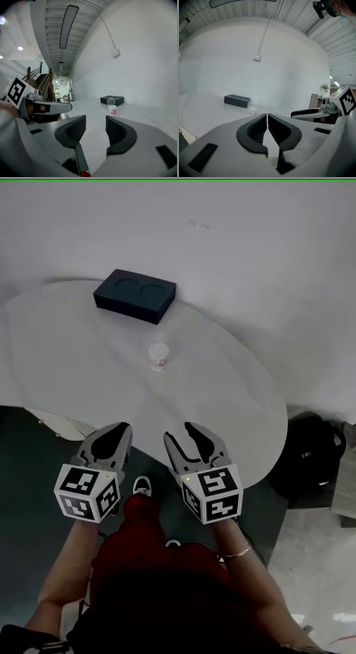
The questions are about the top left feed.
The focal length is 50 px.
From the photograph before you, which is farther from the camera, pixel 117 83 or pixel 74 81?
pixel 74 81

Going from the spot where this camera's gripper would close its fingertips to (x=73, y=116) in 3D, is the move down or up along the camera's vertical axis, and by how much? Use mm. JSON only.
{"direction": "down", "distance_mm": 176}

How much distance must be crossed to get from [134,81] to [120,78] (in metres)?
0.154

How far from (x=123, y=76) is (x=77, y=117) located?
22.57 inches

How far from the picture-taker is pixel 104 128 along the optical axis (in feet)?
0.728

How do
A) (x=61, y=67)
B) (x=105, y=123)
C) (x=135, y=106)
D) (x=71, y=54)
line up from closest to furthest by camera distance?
(x=105, y=123)
(x=135, y=106)
(x=71, y=54)
(x=61, y=67)

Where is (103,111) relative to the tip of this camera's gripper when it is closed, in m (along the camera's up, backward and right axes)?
(-0.144, -0.298, 0.122)

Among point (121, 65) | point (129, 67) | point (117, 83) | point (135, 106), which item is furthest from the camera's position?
point (117, 83)

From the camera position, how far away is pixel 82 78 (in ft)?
5.062

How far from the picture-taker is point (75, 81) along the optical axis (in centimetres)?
243.4

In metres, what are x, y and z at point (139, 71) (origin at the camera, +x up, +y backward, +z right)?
(0.149, -0.322, 0.435)

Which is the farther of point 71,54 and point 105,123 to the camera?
point 71,54

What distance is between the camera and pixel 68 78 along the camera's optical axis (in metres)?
4.104

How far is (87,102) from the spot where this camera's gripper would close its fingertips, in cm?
66.2

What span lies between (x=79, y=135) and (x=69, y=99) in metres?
4.043

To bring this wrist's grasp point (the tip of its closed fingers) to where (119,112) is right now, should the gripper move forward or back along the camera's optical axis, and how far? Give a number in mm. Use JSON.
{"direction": "forward", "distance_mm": 232}

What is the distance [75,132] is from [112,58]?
73.9 cm

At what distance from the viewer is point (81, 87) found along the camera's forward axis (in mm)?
1741

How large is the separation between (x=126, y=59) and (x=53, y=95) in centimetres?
316.4

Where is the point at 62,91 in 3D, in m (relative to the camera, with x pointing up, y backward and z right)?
(-0.216, -4.244, -2.212)

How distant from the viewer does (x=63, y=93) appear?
425.7 cm

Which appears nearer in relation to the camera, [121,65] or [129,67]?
[129,67]

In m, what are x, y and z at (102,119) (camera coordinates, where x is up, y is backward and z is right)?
(-0.205, -0.303, 0.086)

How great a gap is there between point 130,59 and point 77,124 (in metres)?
0.617

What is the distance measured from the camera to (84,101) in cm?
81.3

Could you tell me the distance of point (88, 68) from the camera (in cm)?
116.0

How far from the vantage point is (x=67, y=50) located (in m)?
1.830
